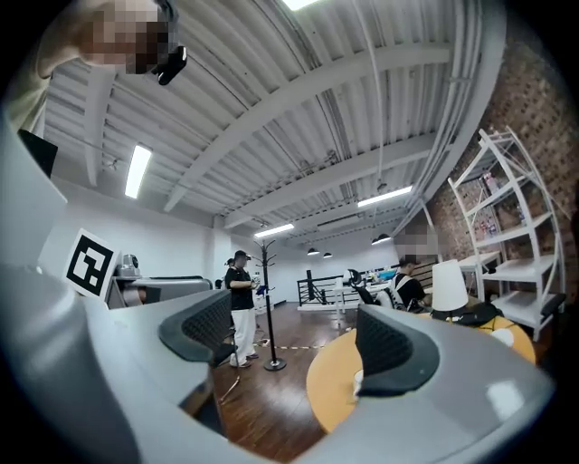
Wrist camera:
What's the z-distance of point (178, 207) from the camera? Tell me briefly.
The distance from the camera to point (178, 207) is 265.2cm.

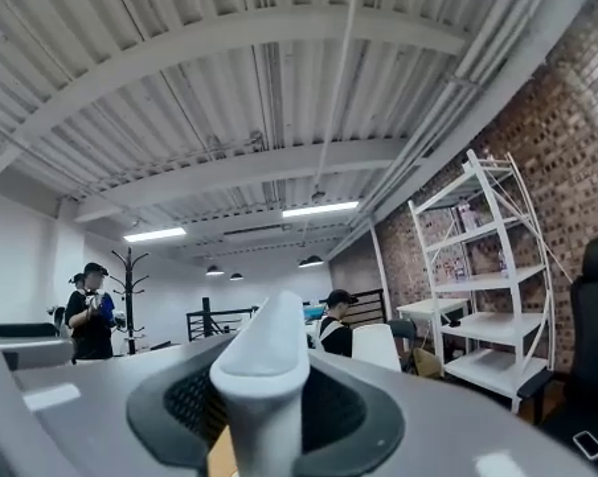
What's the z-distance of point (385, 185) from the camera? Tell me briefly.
The distance from the camera to point (385, 185) is 295.0cm.

